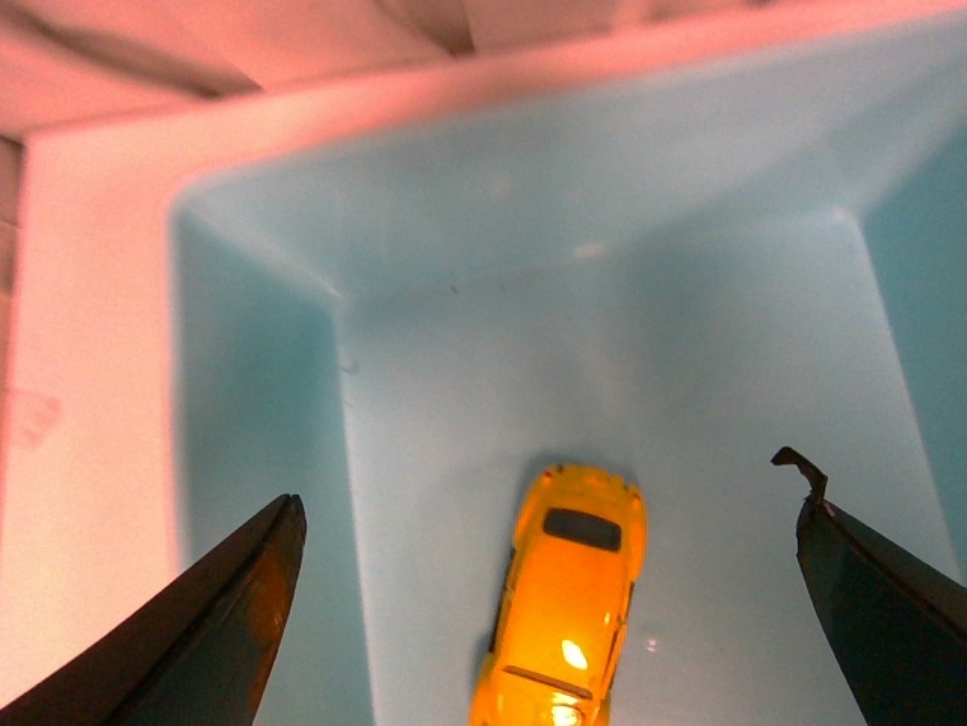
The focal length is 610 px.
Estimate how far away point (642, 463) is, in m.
0.23
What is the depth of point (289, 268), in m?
0.22
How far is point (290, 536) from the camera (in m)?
0.09
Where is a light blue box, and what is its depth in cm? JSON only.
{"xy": [605, 257], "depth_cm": 24.9}
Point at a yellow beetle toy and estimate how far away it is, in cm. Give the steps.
Pixel: (562, 598)
Edge pixels: (503, 590), (627, 617)
Apparent size = √((627 - 503)² + (617 - 590)²) = 127 px
True size ≈ 4.2 cm
Distance from the camera = focal length × true size / apparent size = 610 × 4.2 / 127 = 20.2 cm
